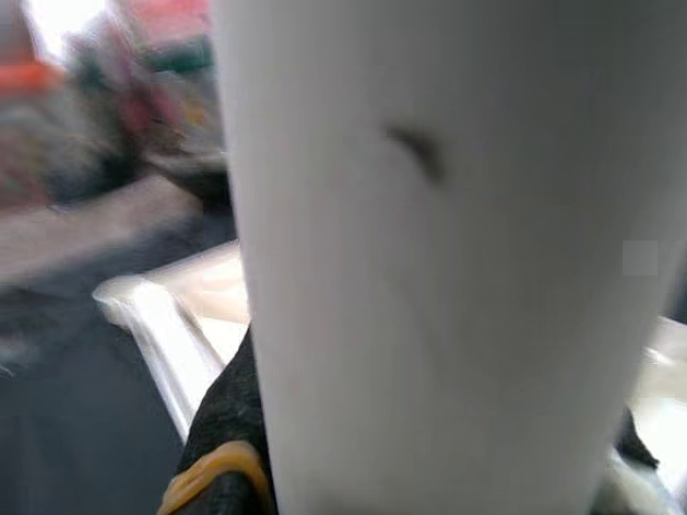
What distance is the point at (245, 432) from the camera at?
The camera is 0.067 metres from the point at (245, 432).
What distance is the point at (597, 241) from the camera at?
The camera is 0.044 metres from the point at (597, 241).
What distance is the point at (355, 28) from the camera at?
The camera is 0.041 metres from the point at (355, 28).
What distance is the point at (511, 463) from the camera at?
The camera is 0.056 metres from the point at (511, 463).
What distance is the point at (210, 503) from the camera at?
The camera is 0.060 metres from the point at (210, 503).
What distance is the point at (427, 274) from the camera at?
The camera is 0.047 metres from the point at (427, 274).
